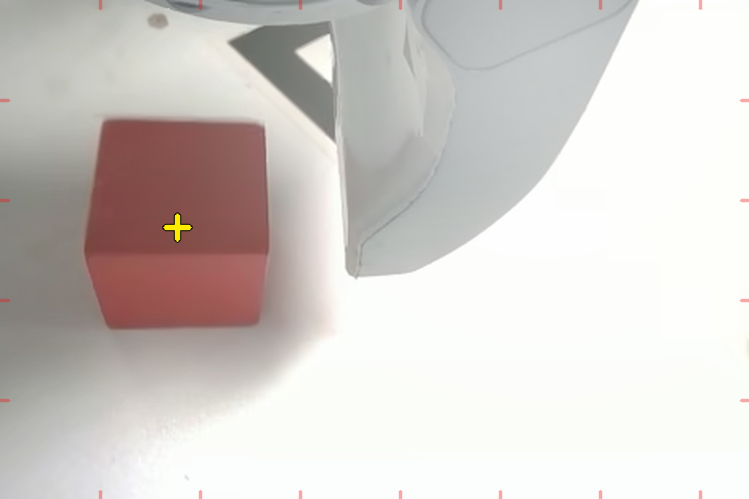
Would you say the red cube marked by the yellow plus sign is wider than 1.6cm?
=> Yes
